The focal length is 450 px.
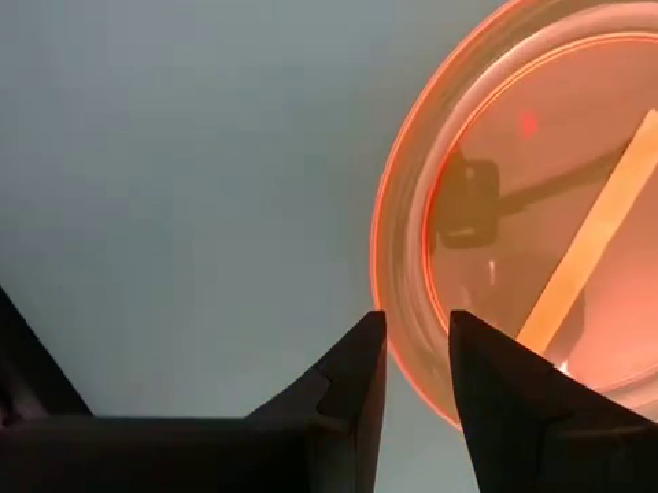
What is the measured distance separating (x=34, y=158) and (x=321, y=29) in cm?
9.0

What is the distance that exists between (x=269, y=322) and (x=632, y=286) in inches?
4.95

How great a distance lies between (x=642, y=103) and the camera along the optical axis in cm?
12.8

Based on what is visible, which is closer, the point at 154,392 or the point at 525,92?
the point at 525,92

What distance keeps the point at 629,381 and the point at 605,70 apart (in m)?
0.111

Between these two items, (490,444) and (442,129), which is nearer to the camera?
(490,444)

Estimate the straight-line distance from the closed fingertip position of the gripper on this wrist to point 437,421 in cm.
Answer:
6.3

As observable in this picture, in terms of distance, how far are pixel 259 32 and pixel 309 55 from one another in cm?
1.5

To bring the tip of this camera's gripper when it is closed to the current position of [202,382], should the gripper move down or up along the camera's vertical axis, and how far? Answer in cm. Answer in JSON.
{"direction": "down", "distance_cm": 2.8}

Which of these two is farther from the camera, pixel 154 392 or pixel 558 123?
pixel 154 392

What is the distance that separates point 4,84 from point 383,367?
12.8 centimetres

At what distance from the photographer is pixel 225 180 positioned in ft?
0.456

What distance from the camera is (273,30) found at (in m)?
0.125

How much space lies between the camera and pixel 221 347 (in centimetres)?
15.7

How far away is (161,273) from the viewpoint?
149mm

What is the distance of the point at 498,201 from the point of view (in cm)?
13.5

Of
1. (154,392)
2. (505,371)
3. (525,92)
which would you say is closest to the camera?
(505,371)

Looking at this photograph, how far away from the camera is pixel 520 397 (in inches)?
2.43

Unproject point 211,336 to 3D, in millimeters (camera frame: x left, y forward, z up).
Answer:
(40, 156, -31)

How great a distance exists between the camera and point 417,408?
0.493 ft

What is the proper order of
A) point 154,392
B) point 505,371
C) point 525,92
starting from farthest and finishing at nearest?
point 154,392, point 525,92, point 505,371

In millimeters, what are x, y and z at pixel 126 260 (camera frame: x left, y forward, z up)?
(64, 147, -5)

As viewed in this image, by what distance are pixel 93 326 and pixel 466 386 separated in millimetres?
125

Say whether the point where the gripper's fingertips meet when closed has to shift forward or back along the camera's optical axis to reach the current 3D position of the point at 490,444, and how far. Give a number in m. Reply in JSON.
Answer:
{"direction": "back", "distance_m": 0.034}

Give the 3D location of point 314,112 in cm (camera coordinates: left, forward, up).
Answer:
(0.4, 13.2, 3.9)

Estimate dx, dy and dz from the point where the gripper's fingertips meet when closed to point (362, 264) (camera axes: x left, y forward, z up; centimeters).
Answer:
(1.0, 3.8, 1.4)

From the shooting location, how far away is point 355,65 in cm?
12.8
